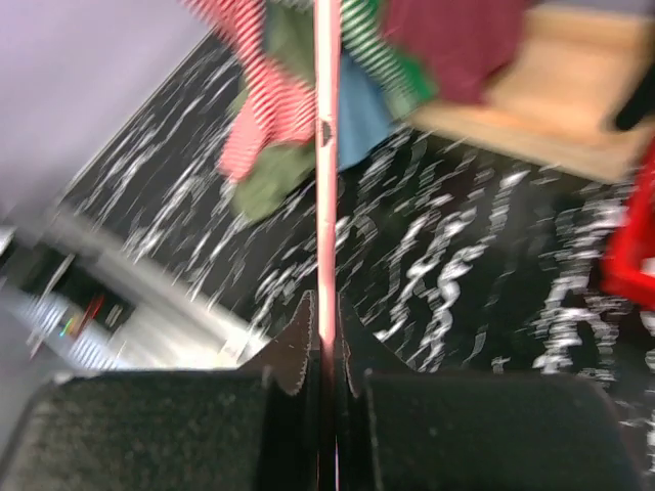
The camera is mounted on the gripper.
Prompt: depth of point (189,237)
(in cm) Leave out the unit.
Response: 63.9

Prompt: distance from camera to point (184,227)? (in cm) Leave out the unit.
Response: 65.0

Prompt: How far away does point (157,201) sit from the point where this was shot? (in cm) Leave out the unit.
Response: 69.4

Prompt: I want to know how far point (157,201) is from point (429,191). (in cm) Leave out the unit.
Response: 45.9

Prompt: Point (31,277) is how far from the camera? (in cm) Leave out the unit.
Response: 51.6

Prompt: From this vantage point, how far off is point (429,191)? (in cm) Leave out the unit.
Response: 56.8

